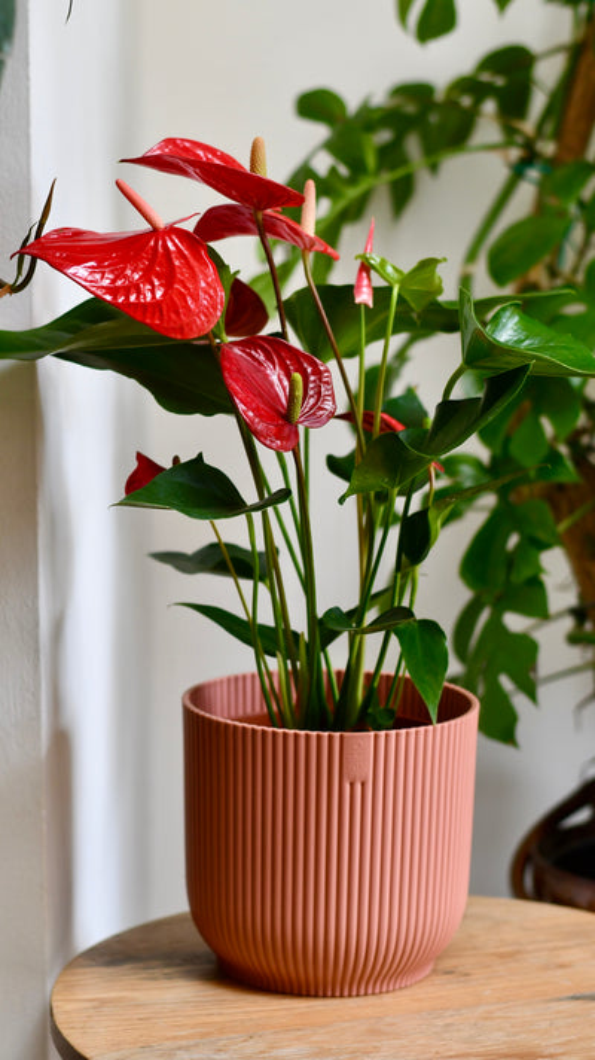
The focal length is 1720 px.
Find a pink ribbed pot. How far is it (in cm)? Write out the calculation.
Position in the image: (326, 841)
Opposite edges: (186, 752), (457, 922)
Span in the image = √((457 - 186)² + (922 - 752)²) = 320 px
Real span ≈ 16.2 cm
Distance = focal length × real span / span in the image = 1720 × 16.2 / 320 = 87.1 cm
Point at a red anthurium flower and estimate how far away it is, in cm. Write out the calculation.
Position in the image: (142, 273)
Opposite edges: (42, 235), (223, 302)
Span in the image = √((223 - 42)² + (302 - 235)²) = 193 px
Real span ≈ 8.6 cm
Distance = focal length × real span / span in the image = 1720 × 8.6 / 193 = 76.6 cm
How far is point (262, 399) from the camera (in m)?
0.809
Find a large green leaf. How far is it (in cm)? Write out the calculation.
Position in the image: (433, 442)
Opposite edges: (344, 495), (527, 371)
Span in the image = √((527 - 344)² + (495 - 371)²) = 221 px
Real span ≈ 10.4 cm
Distance = focal length × real span / span in the image = 1720 × 10.4 / 221 = 80.9 cm
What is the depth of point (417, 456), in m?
0.808
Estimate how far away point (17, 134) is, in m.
0.858
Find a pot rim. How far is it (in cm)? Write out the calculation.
Position in the image: (327, 731)
Opposite edges: (185, 707), (473, 716)
Span in the image = √((473 - 185)² + (716 - 707)²) = 288 px
Real span ≈ 15.5 cm
Distance = focal length × real span / span in the image = 1720 × 15.5 / 288 = 92.6 cm
